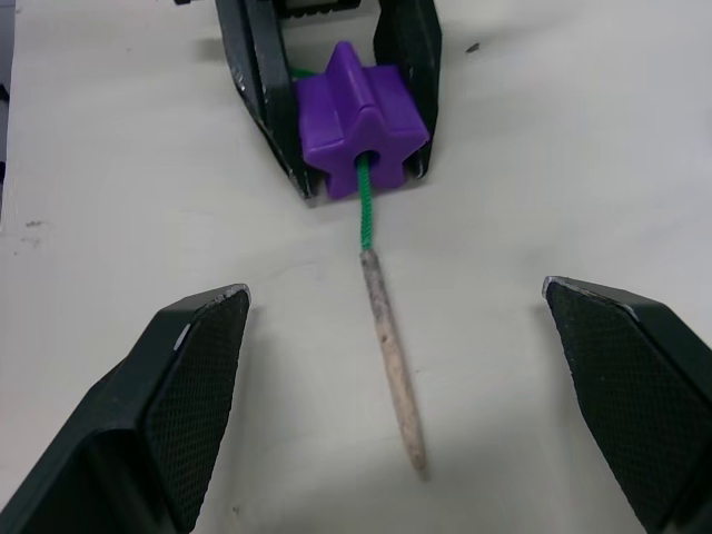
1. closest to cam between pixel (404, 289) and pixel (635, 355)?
pixel (635, 355)
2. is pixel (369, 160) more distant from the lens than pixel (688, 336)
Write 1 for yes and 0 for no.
1
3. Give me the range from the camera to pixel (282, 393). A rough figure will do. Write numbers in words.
ten centimetres
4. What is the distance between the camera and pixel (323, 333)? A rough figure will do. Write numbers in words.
eleven centimetres
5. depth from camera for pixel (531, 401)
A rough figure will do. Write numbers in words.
ten centimetres
